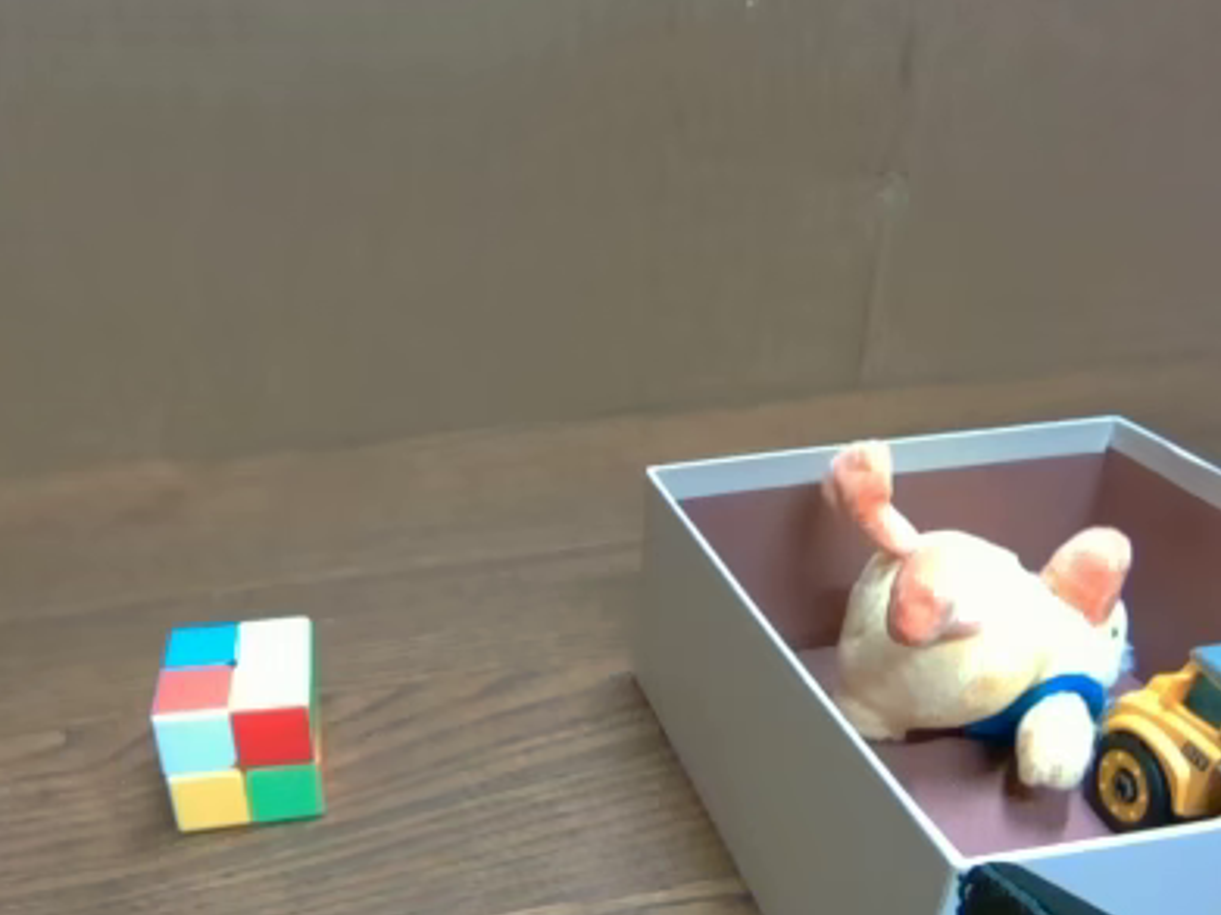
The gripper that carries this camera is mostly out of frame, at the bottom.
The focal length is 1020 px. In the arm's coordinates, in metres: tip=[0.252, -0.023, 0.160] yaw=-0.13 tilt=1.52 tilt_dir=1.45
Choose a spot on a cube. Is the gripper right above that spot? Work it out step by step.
Cube: at (232, 688)
Where the gripper would land: below the image
Error right in the image: about -0.076 m
Error up in the image: about 0.193 m
Image right, in the arm's axes = (cos(yaw), sin(yaw)) = (cos(-0.13), sin(-0.13)) = (0.992, -0.130)
Image up, in the arm's axes = (-sin(yaw), cos(yaw)) = (0.130, 0.992)
Move = error right * image right + error up * image up = -0.076 * (0.992, -0.130) + 0.193 * (0.130, 0.992) = (-0.050, 0.201) m
New position = tip + move = (0.252, -0.023) + (-0.050, 0.201) = (0.202, 0.178) m
Distance to move = sqrt((-0.050)^2 + 0.201^2) = 0.207 m
Lined up (within 0.02 m)? 0.207 >= 0.02, so no
